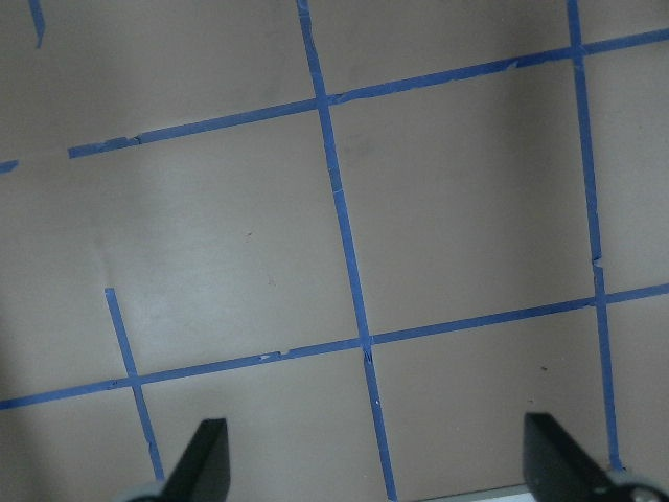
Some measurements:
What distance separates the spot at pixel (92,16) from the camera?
Its depth is about 0.446 metres.
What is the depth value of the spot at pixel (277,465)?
0.525 metres from the camera.
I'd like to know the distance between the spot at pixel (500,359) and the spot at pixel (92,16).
roughly 0.514 metres
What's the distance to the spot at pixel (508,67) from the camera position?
Its depth is about 0.448 metres.
